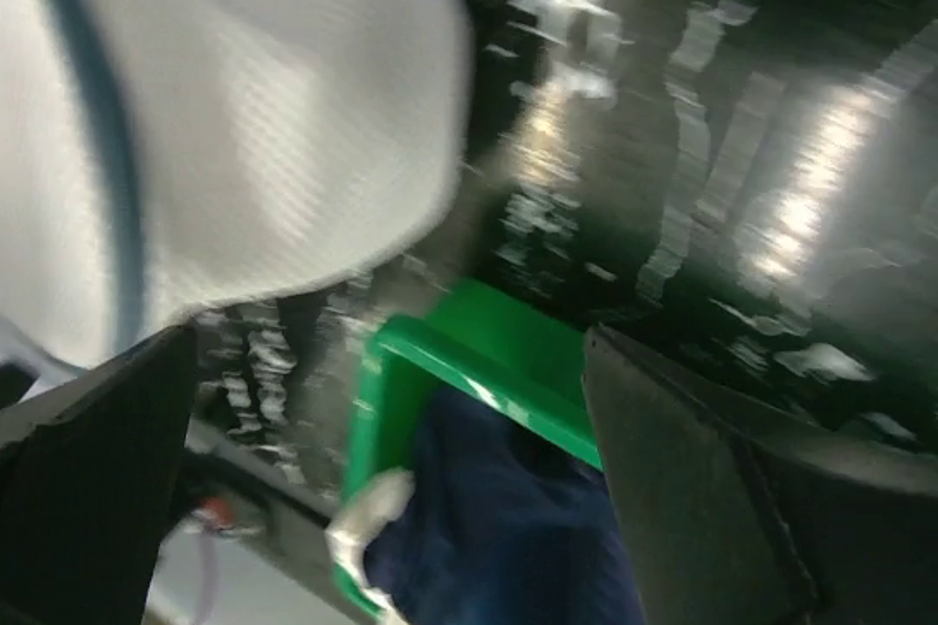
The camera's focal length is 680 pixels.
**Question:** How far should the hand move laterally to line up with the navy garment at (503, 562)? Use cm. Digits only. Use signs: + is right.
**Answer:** 4.8

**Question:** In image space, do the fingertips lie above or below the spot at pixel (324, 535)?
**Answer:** above

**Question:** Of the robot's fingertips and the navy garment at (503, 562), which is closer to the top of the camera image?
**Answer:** the robot's fingertips

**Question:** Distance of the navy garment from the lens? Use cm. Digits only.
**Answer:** 28.4

